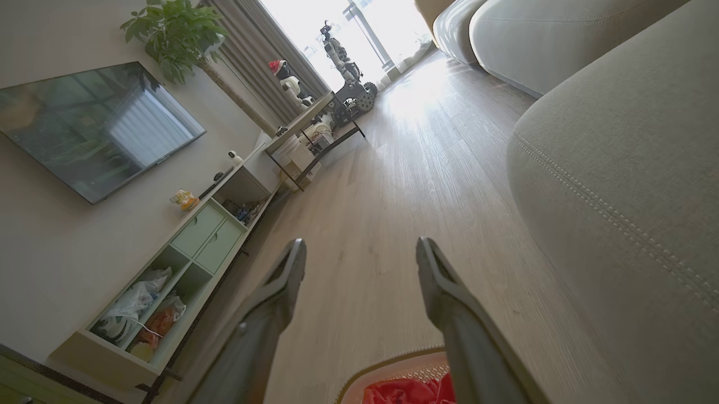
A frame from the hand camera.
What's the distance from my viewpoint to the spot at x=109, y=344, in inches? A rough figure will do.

43 inches.

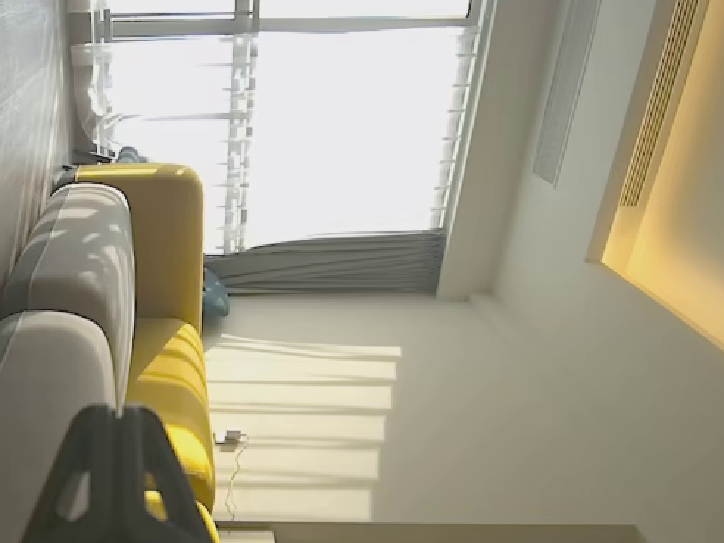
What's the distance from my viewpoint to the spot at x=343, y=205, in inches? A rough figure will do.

167 inches.

